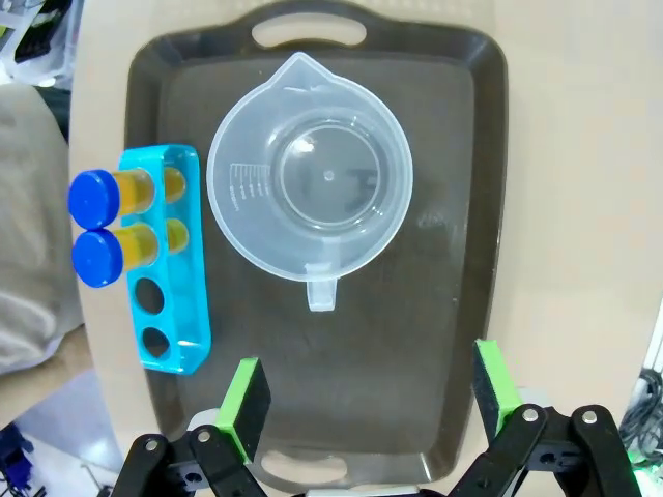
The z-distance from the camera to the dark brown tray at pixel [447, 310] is 29.1 centimeters.
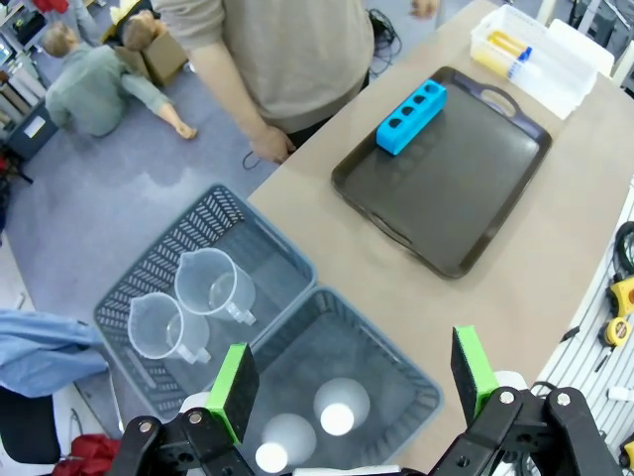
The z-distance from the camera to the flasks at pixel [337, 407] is 39.2 centimeters.
